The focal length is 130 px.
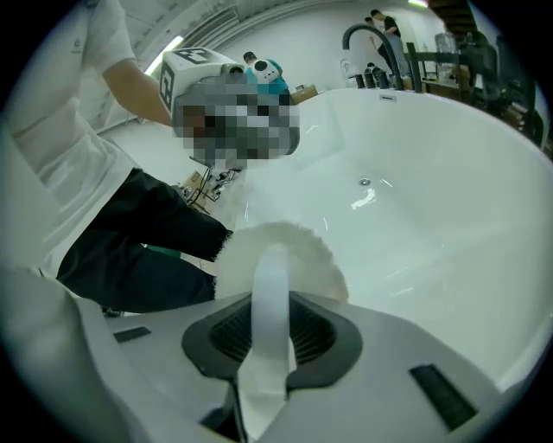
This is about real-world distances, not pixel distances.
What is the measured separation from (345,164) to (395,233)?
63.1 centimetres

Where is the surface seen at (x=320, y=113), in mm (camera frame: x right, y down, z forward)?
(369, -943, 889)

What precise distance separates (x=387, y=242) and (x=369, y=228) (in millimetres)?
107

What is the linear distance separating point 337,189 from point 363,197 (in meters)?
0.180

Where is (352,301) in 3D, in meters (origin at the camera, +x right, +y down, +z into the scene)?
(0.288, 0.292, 0.419)

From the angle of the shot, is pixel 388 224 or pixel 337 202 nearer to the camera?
pixel 388 224

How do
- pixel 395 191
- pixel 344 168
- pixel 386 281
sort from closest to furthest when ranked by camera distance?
1. pixel 386 281
2. pixel 395 191
3. pixel 344 168

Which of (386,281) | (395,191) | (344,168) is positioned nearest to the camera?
(386,281)

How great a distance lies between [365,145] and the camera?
2.194 ft

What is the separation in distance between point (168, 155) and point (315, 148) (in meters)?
3.523

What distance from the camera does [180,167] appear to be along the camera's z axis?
2.732m

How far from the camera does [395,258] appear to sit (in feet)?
1.369

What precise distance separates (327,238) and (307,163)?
29.66 inches

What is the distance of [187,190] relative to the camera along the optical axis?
195.5cm

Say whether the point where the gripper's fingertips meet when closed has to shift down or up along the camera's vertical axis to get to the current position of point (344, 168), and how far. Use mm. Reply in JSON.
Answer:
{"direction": "up", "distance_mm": 467}

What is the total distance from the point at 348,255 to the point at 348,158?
0.767 m

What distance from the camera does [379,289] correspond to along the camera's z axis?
38.8cm

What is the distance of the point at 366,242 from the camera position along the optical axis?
52.1cm

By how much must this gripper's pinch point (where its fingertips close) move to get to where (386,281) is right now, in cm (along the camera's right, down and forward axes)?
(42.5, 16.3, 28.3)

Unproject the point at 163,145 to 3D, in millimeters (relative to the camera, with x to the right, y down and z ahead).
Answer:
(-2828, -1981, 2380)

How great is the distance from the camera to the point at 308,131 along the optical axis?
97.5 centimetres

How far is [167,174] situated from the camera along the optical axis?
2409mm

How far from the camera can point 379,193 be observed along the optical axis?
602 mm

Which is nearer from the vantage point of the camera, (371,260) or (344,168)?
(371,260)

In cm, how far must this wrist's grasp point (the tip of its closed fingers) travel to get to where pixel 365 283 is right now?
51.5

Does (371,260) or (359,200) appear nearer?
(371,260)
